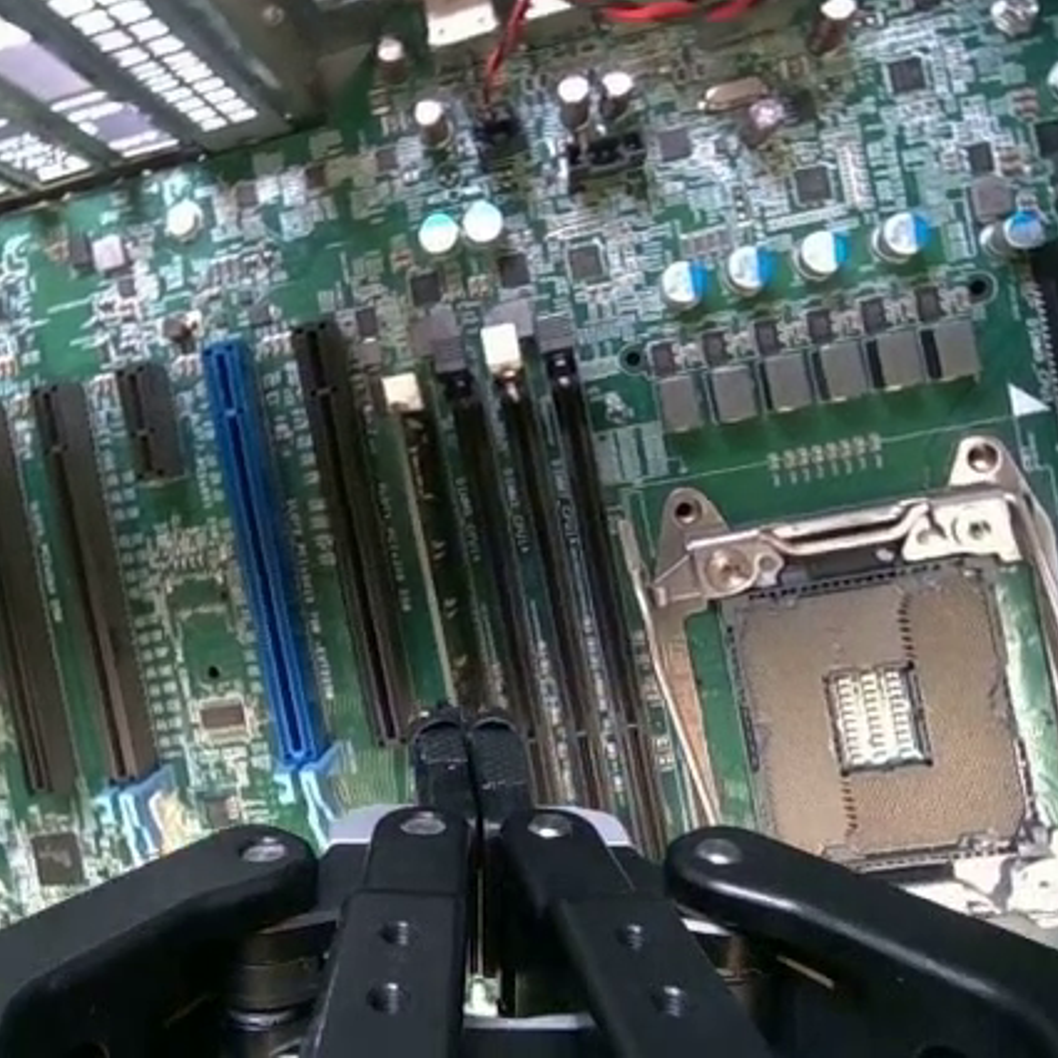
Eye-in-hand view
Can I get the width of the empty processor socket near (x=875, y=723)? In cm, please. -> roughly 4.8 centimeters
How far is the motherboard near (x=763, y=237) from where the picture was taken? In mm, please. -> roughly 194 millimeters
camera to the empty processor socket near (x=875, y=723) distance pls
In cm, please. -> roughly 19.2 centimeters
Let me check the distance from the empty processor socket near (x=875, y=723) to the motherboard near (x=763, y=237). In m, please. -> roughly 0.099 meters
